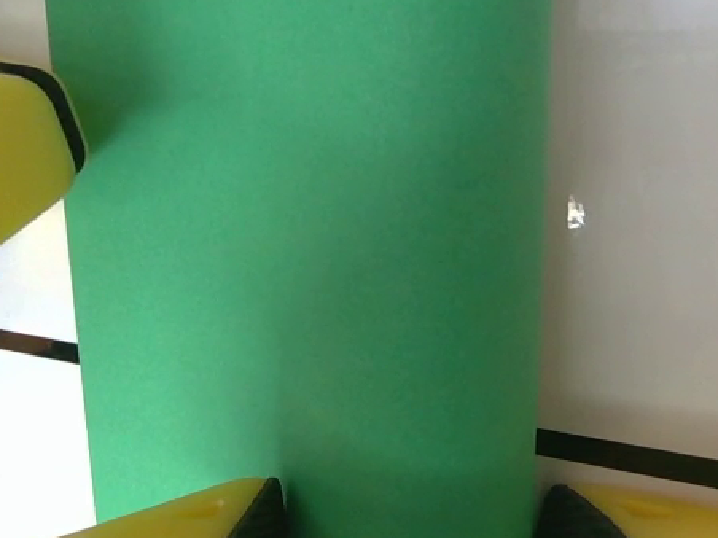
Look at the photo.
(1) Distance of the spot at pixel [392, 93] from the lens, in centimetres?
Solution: About 7.1 cm.
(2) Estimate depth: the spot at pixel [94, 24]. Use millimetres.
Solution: It's roughly 94 mm from the lens.
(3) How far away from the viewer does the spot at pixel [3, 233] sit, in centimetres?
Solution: Depth: 8.0 cm.
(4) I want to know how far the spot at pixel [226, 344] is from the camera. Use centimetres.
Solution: It's roughly 9.3 cm from the lens.
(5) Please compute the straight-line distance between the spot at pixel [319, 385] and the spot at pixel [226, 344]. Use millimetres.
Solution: Looks like 16 mm.
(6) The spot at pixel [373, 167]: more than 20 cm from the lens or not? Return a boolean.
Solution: False
